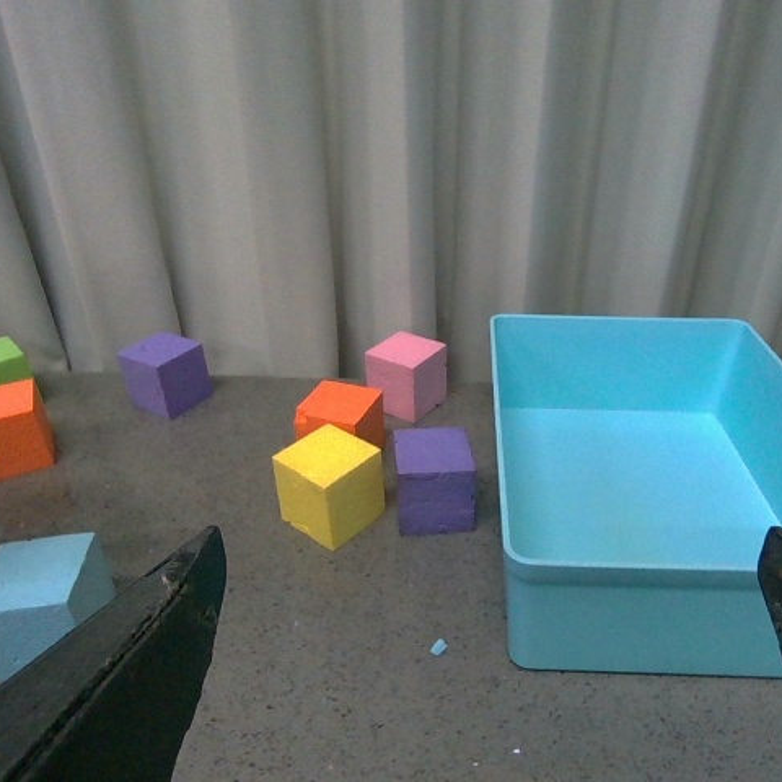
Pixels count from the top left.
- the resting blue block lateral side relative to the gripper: left
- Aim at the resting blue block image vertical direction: down
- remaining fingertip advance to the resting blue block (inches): 7.2
